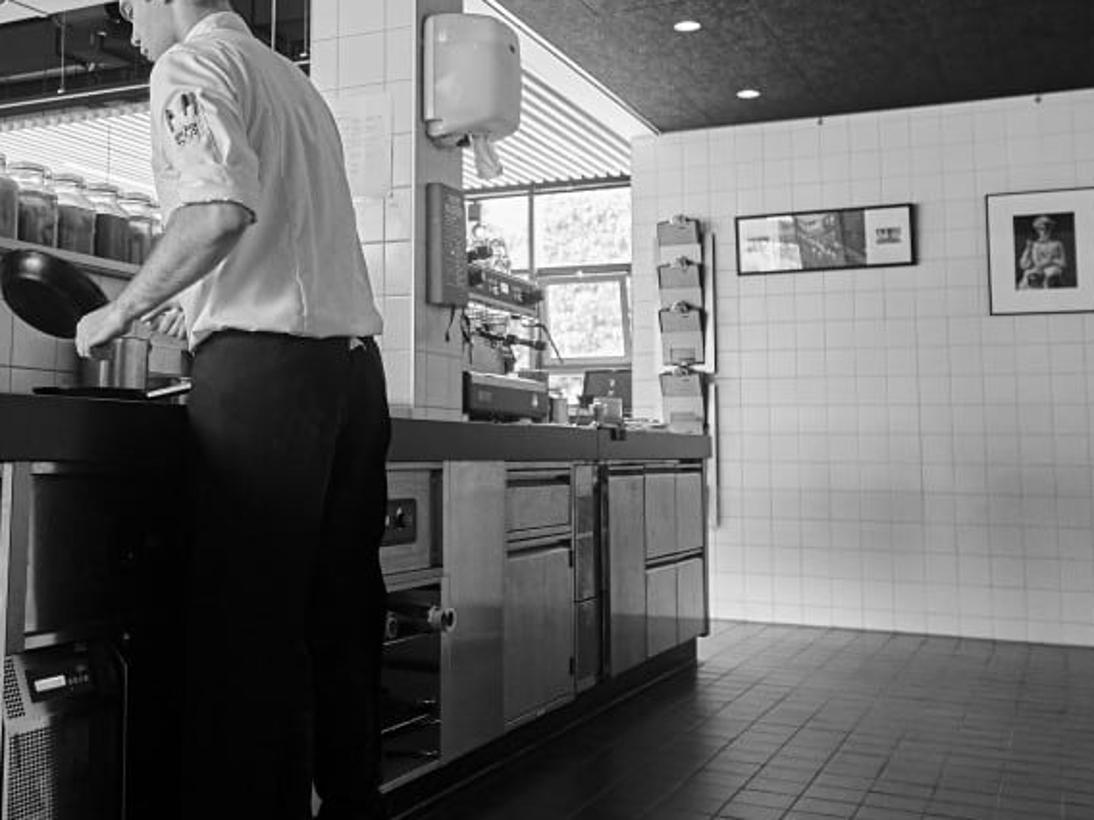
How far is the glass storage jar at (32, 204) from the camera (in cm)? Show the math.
Edge pixels: (34, 162), (37, 245)
Physical span ≈ 19.5 cm
Apparent span = √((37 - 34)² + (245 - 162)²) = 83 px
Focal length ≈ 1340 px
Distance from the camera = focal length · physical span / apparent span = 1340 · 19.5 / 83 = 314.8 cm
